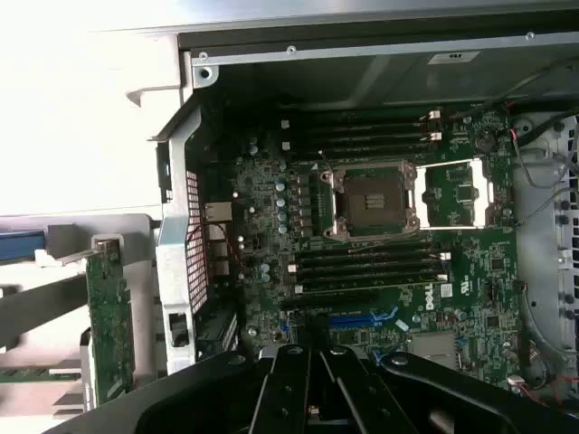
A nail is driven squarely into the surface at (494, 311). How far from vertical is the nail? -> 2 deg
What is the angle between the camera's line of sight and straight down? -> 1 deg
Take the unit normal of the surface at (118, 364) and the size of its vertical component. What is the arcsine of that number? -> 3 deg
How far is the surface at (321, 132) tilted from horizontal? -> 6 deg
